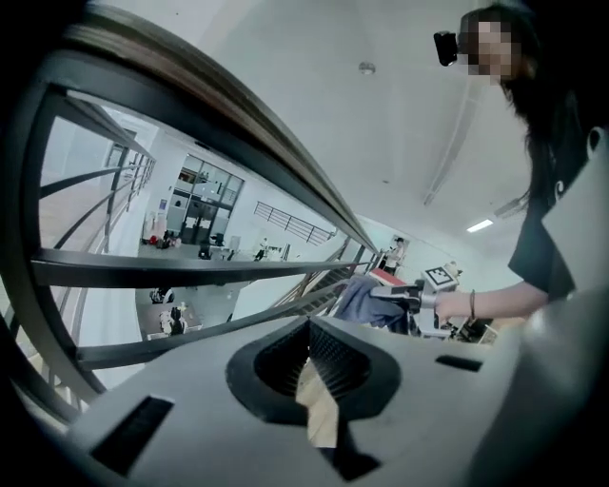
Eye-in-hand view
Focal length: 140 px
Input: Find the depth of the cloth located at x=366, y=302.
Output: 0.30 m
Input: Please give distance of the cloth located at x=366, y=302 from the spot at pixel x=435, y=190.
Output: 5.23 m
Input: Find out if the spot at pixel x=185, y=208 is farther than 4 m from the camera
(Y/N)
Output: Y
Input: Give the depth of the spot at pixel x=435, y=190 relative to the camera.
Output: 3.42 m
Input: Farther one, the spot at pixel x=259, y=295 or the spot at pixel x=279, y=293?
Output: the spot at pixel x=279, y=293
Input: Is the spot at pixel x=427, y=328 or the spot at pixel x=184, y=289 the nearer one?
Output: the spot at pixel x=427, y=328
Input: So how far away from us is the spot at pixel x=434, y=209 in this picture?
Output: 4.37 m
